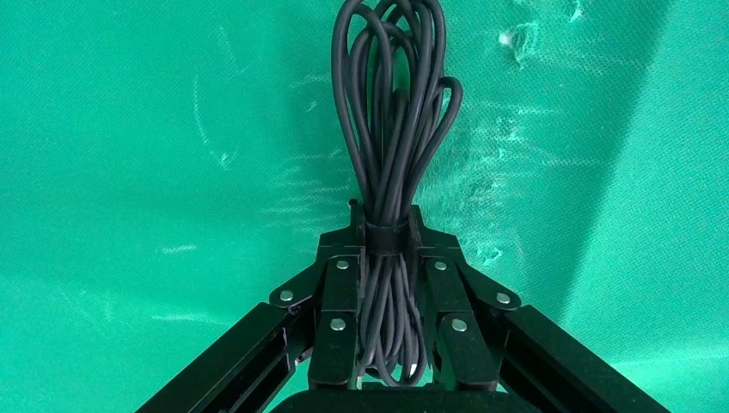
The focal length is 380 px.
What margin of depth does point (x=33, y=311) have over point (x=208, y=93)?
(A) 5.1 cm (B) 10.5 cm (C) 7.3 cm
(A) 5.1 cm
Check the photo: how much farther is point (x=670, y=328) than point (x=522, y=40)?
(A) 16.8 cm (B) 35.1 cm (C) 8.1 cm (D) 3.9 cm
(D) 3.9 cm
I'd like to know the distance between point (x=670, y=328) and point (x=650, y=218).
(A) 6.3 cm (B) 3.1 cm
(A) 6.3 cm
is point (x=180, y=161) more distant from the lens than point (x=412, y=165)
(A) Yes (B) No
(A) Yes
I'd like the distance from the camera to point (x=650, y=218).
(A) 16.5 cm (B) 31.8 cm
(A) 16.5 cm
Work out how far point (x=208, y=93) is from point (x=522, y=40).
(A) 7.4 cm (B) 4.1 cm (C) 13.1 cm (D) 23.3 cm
(C) 13.1 cm
